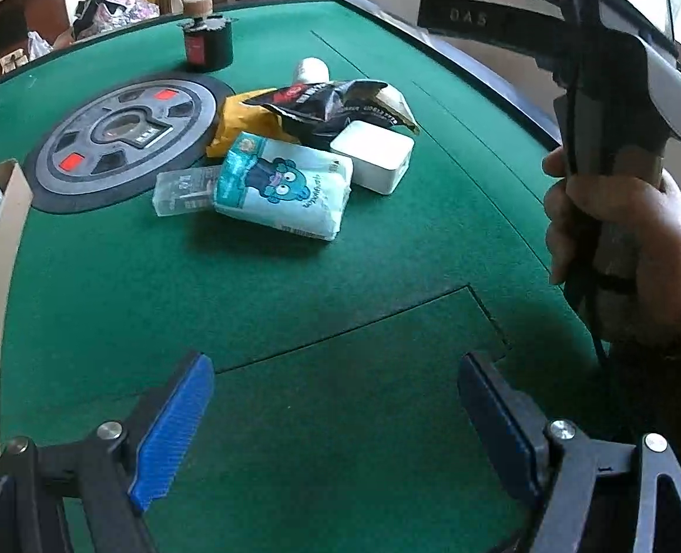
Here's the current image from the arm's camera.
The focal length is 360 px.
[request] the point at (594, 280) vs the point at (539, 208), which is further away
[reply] It's the point at (539, 208).
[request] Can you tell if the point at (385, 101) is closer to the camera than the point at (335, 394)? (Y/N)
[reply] N
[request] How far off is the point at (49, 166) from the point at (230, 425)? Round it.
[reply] Best guess: 29 cm.
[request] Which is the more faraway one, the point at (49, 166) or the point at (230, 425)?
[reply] The point at (49, 166).
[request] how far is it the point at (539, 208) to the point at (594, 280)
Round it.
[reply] I get 13 cm.
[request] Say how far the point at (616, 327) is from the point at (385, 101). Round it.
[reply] About 22 cm.
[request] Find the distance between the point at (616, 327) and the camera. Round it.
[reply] Its depth is about 13 cm.
